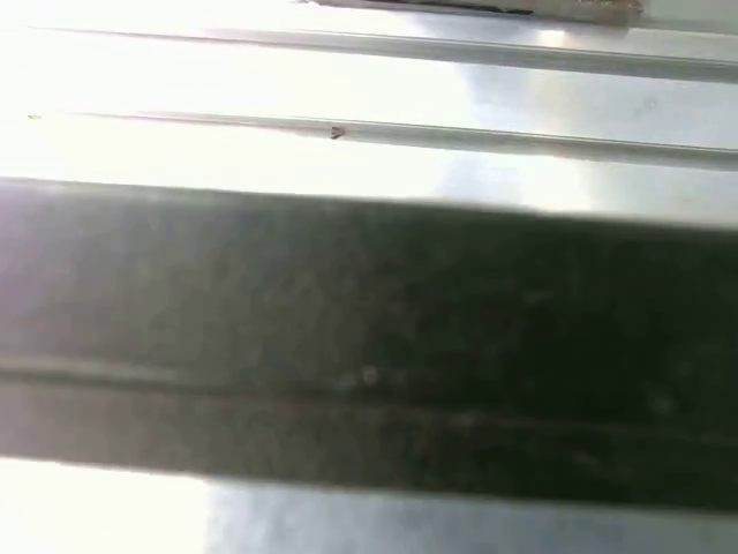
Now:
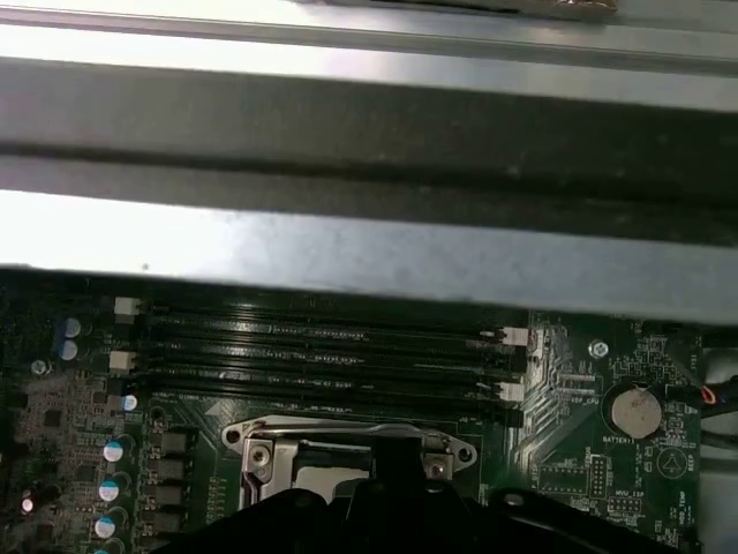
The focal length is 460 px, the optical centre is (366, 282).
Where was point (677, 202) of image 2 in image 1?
moved
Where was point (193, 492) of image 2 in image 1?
out of view
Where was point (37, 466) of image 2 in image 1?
out of view
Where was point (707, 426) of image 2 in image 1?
out of view
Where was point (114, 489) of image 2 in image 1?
out of view
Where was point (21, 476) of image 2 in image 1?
out of view
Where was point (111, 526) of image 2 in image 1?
out of view
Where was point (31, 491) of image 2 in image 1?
out of view
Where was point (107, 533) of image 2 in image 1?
out of view
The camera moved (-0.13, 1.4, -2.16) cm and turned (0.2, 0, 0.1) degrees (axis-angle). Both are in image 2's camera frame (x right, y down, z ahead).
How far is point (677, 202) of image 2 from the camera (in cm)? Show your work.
Match in image 1: it moved, so can't triangulate
Depth ≈ 4.0 cm
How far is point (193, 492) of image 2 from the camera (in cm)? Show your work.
Match in image 1: out of view, so can't triangulate
Depth ≈ 18.3 cm
